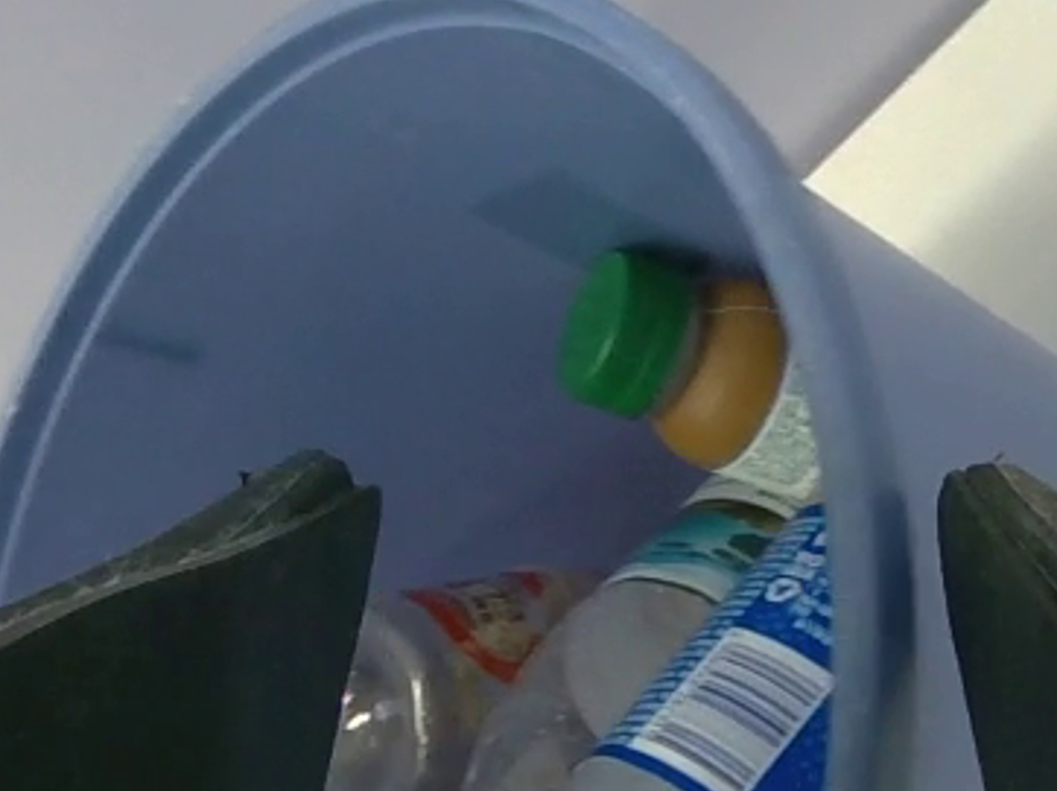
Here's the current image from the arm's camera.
To get to the bin near (465, 129) in this view, which way must the green cap near (629, 319) slide, left or right? -> Left
Does the green cap near (629, 319) have a width below 2.6 inches? (Y/N) -> Y
